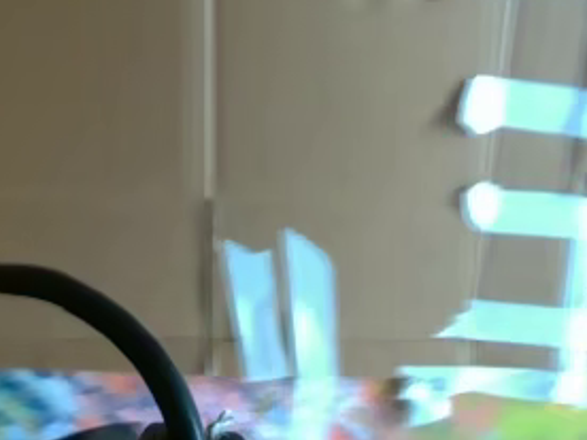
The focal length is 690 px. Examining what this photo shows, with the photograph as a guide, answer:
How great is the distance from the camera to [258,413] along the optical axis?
0.861 meters

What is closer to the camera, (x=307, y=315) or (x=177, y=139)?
(x=177, y=139)

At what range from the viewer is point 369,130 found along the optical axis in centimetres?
75.7

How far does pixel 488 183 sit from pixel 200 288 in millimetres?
339

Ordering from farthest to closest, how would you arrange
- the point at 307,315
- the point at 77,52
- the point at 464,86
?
the point at 307,315 → the point at 464,86 → the point at 77,52

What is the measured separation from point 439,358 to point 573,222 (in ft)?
0.707

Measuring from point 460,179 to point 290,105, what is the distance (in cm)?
20.4

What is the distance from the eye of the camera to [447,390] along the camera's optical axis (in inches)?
34.05

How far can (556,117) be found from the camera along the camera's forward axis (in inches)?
30.22

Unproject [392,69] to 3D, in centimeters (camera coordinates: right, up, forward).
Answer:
(10.1, 15.8, 73.9)

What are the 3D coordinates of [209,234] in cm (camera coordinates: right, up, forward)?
(-9.7, -1.7, 77.8)

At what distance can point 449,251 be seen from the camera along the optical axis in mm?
807

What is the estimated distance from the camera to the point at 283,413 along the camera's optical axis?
2.833 feet

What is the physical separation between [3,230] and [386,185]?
1.419 ft

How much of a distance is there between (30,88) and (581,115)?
1.918 feet

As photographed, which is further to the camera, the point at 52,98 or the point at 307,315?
the point at 307,315

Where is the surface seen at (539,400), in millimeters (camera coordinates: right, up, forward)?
(293, -218, 876)

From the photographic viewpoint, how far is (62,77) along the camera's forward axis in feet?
2.326

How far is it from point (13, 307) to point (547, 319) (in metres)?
0.623

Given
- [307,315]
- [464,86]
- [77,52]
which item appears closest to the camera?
[77,52]

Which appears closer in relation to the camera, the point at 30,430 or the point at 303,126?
the point at 303,126

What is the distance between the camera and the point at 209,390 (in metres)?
0.845

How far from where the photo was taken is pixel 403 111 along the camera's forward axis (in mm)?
754
